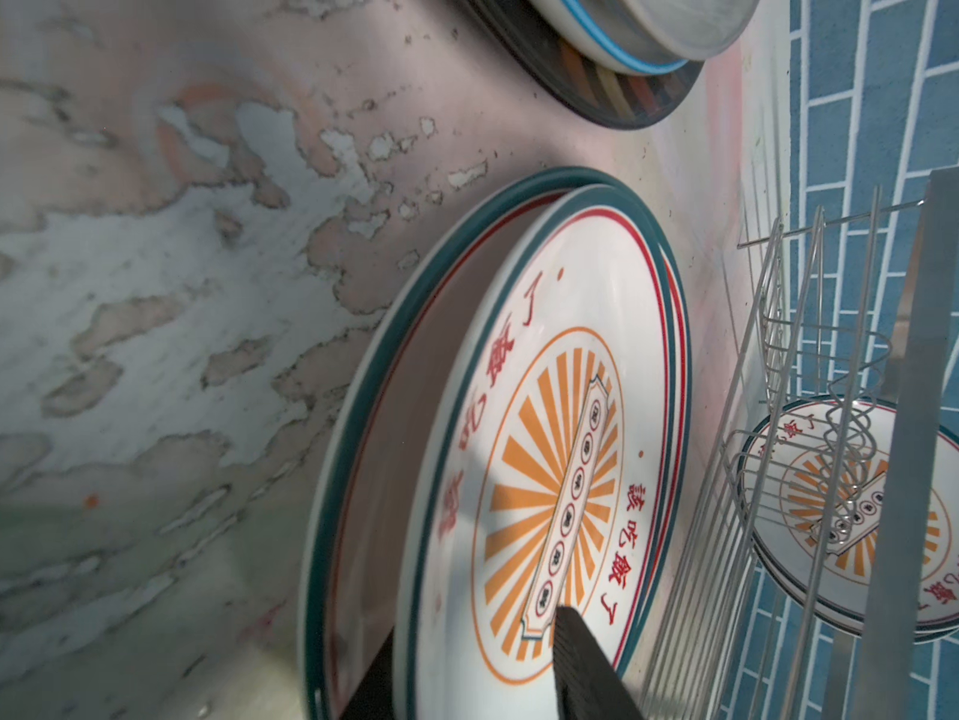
**Question:** What move in the gripper's own frame would carry the fingertips to the plate at [544, 478] in metres? Roughly is fine. Reply in plain English.
**Answer:** You'd move 0.02 m right, 0.00 m up and 0.05 m forward.

